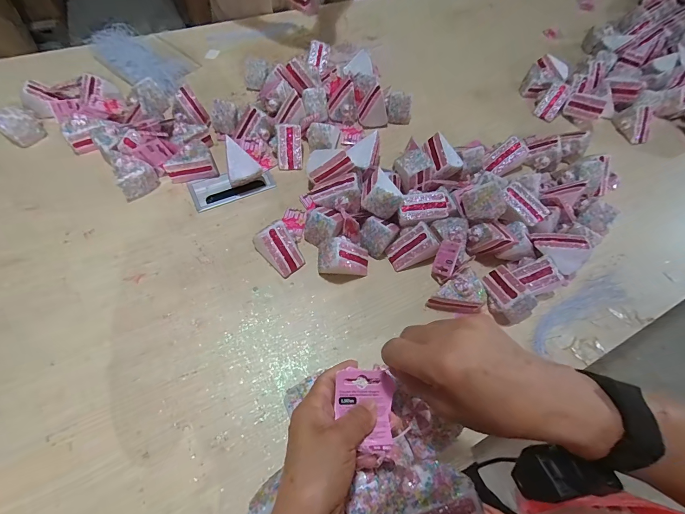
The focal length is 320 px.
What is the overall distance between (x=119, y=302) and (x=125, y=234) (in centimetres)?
14.3

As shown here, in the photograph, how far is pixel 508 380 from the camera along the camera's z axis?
205mm

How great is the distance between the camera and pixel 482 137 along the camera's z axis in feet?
2.752

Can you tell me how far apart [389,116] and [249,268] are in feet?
1.697

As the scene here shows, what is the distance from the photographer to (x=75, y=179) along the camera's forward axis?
0.662 metres

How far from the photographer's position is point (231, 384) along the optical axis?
0.487 m

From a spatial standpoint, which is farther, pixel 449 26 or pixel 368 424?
pixel 449 26

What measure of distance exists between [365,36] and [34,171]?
3.206 ft

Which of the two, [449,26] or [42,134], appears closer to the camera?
[42,134]

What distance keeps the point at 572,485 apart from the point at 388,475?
149 millimetres

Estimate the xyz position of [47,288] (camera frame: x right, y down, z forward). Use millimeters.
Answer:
(-500, 54, 543)

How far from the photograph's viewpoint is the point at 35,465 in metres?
0.424

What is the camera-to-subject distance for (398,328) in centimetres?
55.1

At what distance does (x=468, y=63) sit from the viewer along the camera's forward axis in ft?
3.187

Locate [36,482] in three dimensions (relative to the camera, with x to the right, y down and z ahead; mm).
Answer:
(-397, 293, 417)

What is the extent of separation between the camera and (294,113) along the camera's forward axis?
70.8 cm

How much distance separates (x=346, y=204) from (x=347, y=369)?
382 millimetres

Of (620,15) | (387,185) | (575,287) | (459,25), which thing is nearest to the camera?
(387,185)

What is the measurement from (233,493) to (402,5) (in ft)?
4.946

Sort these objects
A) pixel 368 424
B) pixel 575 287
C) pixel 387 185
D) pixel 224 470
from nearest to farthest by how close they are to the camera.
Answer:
pixel 368 424 < pixel 224 470 < pixel 387 185 < pixel 575 287

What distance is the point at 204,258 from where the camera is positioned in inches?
23.02

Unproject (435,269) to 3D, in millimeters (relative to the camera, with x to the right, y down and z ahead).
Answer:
(172, 23, 598)

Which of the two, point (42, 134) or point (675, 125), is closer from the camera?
point (42, 134)
